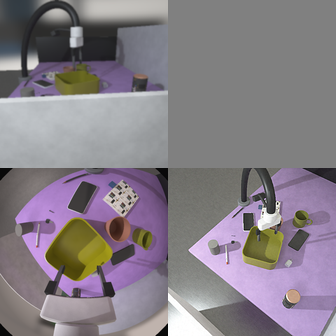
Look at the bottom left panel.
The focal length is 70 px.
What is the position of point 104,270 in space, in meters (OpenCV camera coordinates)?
(0.115, 0.105, 0.374)

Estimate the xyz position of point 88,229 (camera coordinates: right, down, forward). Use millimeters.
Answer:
(20, -93, 278)

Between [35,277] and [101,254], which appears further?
[35,277]

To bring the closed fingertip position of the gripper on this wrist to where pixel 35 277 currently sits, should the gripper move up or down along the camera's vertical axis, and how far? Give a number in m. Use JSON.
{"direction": "down", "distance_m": 0.195}

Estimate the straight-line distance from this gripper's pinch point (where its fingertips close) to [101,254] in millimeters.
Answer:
158

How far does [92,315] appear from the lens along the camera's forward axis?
0.208 ft

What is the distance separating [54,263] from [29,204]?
0.341m

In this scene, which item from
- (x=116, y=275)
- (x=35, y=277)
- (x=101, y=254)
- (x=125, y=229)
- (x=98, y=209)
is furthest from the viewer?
(x=35, y=277)

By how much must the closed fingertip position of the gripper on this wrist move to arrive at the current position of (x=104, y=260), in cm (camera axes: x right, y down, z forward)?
(9.3, -0.9, 7.0)

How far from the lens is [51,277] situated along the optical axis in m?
0.408

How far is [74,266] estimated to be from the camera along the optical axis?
0.359 m

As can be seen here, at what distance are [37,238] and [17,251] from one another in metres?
0.354

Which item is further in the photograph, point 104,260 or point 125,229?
point 104,260

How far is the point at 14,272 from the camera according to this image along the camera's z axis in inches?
11.96

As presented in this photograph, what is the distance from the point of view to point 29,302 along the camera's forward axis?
0.310 meters

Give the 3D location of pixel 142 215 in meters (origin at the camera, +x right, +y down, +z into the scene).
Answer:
(0.314, -0.195, 0.232)

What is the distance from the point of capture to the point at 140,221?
24.9 cm

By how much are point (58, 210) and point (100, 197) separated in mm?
185

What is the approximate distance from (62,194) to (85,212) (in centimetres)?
13.4

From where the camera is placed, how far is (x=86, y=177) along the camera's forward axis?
0.566 ft

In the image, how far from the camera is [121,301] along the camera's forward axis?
395 millimetres

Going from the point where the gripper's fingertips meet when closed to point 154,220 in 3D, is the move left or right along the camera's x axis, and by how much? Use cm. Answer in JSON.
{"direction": "right", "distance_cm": 44.8}

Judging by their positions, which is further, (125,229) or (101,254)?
(101,254)

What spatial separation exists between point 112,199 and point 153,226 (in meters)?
0.327

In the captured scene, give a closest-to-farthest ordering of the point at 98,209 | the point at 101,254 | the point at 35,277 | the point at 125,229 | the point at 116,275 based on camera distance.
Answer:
the point at 125,229 < the point at 98,209 < the point at 101,254 < the point at 116,275 < the point at 35,277

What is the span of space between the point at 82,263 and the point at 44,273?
532mm

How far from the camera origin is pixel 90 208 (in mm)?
240
